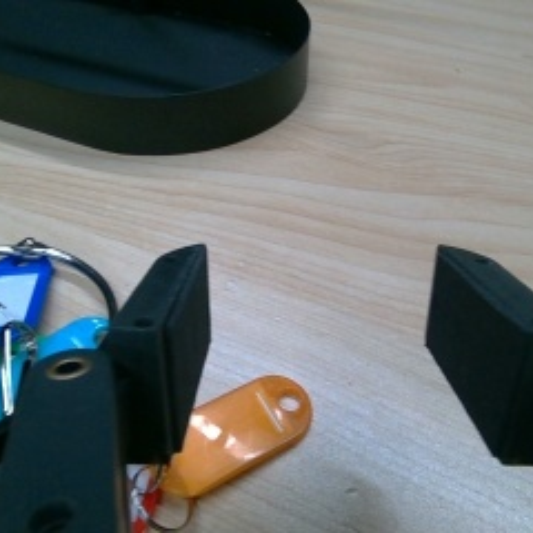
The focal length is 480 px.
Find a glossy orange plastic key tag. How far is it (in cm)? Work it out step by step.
Pixel: (252, 425)
Edges: (169, 467), (304, 396)
Apparent size = √((304 - 169)² + (467 - 396)²) = 153 px
Actual size ≈ 4.2 cm
Depth = focal length × actual size / apparent size = 480 × 4.2 / 153 = 13.2 cm
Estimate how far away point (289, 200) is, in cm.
20.6
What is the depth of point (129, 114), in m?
0.209
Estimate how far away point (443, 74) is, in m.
0.286
